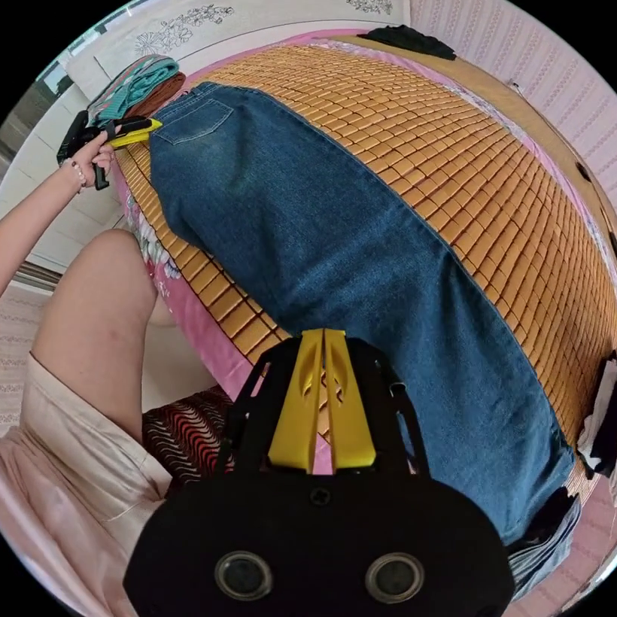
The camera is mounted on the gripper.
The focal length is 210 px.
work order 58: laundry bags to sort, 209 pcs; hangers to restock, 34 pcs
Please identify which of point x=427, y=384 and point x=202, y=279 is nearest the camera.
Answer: It looks like point x=427, y=384 is nearer.
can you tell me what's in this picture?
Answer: a person sits by a bed covered with a tan tiled mat, using black and yellow grippers near a pair of blue jeans laid out flat, with other folded clothes around the edges.
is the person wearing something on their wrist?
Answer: yes, there's a bracelet on their wrist.
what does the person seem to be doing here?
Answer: they seem to be folding a pair of jeans with hand-held grippers.
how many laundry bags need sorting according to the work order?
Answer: 209 pcs
